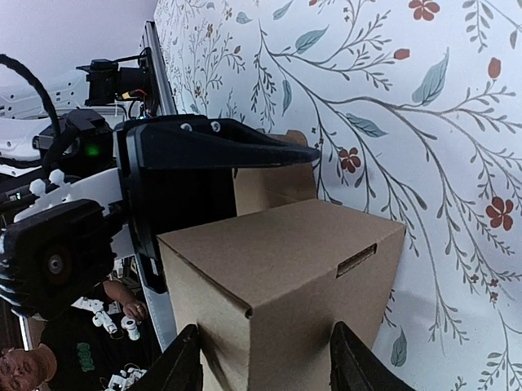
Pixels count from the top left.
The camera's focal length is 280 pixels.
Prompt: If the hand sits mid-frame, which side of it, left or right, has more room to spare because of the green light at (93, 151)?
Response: Right.

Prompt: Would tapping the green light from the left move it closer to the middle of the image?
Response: Yes.

